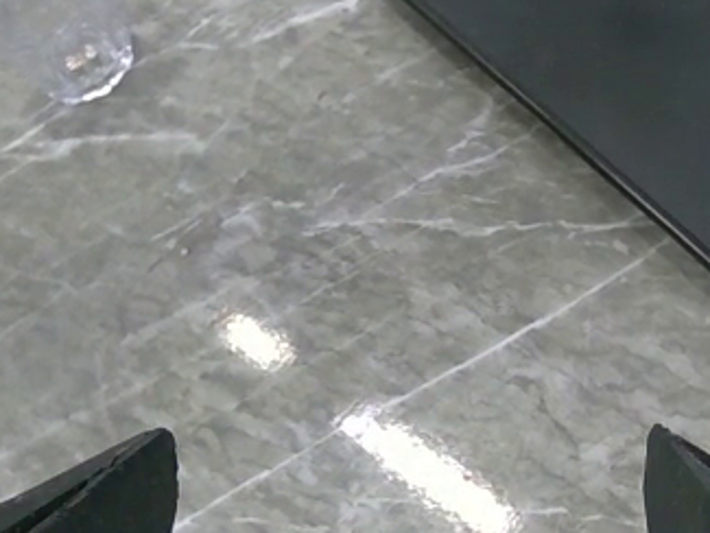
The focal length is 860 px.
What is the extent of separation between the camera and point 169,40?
0.568 meters

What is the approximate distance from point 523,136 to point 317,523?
0.228 metres

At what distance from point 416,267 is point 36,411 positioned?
209 mm

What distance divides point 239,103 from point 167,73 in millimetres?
60

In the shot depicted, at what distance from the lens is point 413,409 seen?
398mm

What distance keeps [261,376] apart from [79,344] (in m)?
0.107

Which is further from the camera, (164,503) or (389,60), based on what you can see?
(389,60)

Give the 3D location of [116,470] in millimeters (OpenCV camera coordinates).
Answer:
(-34, 29, 124)

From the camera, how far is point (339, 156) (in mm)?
486

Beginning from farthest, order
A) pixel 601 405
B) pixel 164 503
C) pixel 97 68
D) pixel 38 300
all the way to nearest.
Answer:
pixel 97 68 > pixel 38 300 > pixel 601 405 > pixel 164 503

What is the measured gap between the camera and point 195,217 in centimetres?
49.0

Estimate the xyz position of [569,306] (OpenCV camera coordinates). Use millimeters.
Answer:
(103, 19, 404)

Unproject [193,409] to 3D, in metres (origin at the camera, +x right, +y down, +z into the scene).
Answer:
(-0.079, 0.071, 0.429)

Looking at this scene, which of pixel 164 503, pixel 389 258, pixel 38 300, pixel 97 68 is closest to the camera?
pixel 164 503

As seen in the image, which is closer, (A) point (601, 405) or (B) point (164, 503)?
(B) point (164, 503)

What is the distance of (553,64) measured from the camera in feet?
1.574

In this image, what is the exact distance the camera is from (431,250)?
1.443 feet

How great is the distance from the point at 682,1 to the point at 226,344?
31.5cm

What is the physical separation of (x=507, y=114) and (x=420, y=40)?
0.079m

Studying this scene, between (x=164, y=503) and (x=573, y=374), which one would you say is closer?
(x=164, y=503)

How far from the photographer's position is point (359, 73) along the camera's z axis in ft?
1.685

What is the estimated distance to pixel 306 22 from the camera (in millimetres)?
545

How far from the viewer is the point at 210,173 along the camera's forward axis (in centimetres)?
50.3
